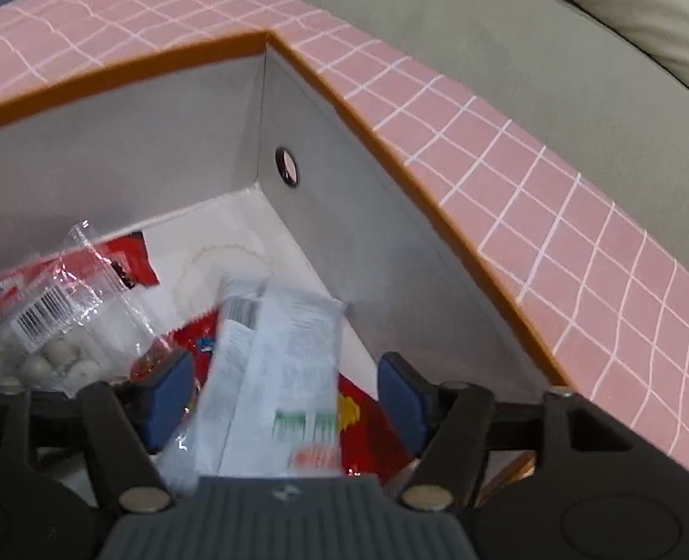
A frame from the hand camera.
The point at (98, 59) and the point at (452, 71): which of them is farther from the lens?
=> the point at (452, 71)
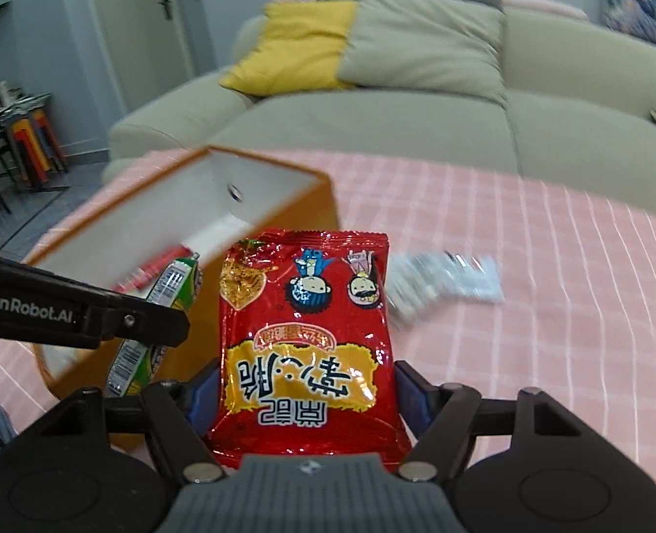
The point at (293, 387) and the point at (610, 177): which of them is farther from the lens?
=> the point at (610, 177)
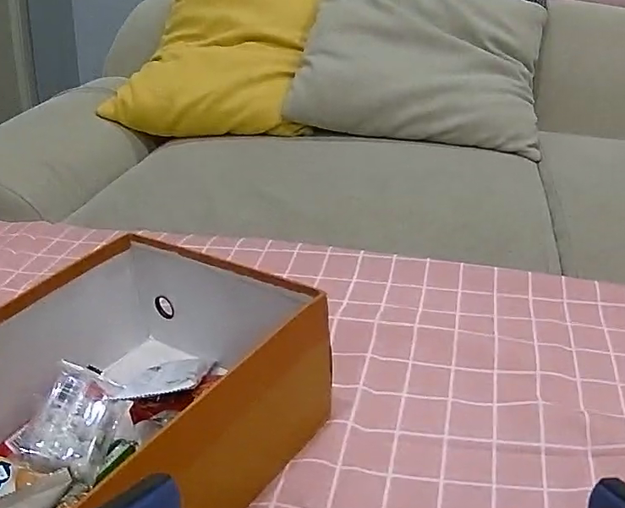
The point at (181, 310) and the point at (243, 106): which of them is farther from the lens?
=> the point at (243, 106)
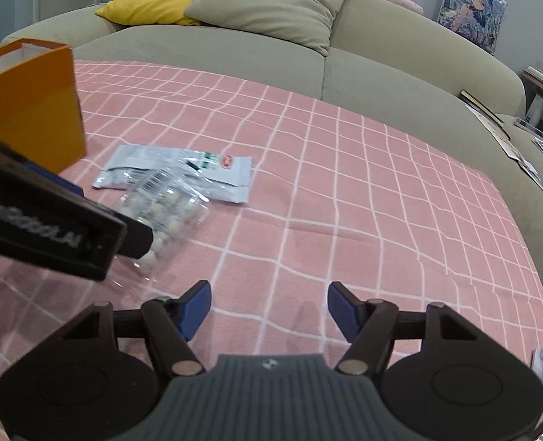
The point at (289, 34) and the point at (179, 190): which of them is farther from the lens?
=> the point at (289, 34)
